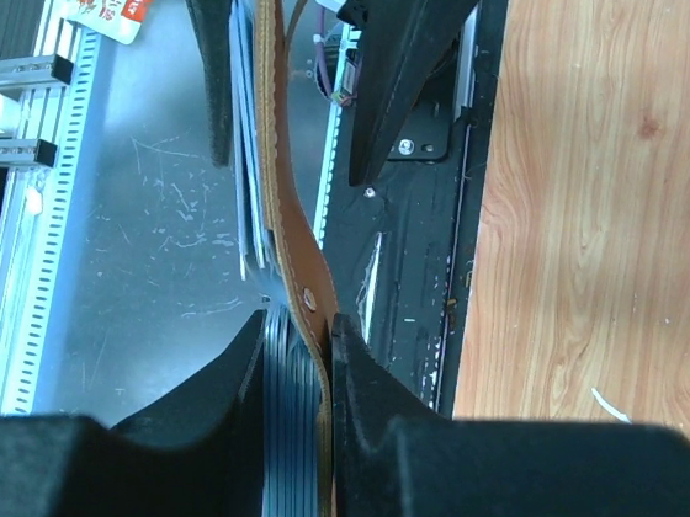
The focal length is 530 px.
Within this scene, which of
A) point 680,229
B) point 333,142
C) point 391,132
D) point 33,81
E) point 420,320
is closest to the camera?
point 391,132

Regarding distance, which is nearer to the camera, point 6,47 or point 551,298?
point 551,298

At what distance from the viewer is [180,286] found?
545mm

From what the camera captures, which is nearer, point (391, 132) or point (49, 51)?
point (391, 132)

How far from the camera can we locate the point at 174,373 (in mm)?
533

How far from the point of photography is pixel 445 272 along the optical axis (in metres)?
0.444

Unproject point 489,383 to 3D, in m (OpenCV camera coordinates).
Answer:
(0.113, 0.098, 0.417)

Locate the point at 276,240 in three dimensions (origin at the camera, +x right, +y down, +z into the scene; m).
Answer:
(-0.015, -0.004, 0.113)

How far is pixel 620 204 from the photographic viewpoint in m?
0.401

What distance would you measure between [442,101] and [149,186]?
13.00 inches

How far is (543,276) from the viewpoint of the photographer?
0.413m

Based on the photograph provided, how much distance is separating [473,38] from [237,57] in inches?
15.88

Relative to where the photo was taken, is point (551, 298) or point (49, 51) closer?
point (551, 298)

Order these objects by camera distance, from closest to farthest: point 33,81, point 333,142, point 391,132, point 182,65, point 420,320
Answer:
point 391,132
point 420,320
point 333,142
point 182,65
point 33,81

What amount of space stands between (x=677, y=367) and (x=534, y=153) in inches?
7.38

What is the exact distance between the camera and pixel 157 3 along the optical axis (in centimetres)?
61.9

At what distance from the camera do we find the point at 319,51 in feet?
1.689

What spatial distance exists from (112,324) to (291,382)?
0.526m

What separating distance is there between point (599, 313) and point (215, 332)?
0.342 m

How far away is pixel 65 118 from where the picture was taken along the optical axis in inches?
25.66

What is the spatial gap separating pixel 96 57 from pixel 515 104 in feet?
1.674

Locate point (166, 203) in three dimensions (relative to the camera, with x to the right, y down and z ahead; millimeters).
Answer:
(-193, -59, 568)

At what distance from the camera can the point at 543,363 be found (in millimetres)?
404
